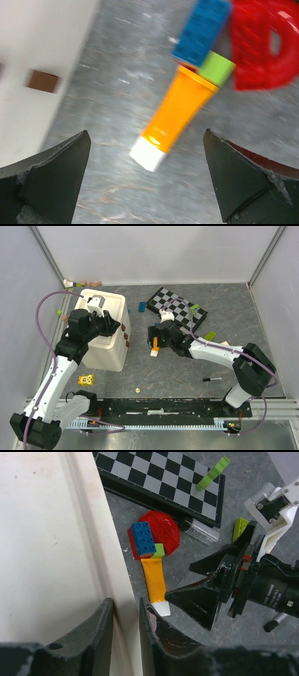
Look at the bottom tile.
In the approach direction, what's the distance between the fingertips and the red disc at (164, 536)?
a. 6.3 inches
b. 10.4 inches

b.

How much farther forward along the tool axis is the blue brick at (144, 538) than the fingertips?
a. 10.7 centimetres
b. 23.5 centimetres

b.

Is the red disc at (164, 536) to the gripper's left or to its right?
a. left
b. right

b.

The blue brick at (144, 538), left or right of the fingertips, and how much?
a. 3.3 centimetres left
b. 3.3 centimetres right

b.

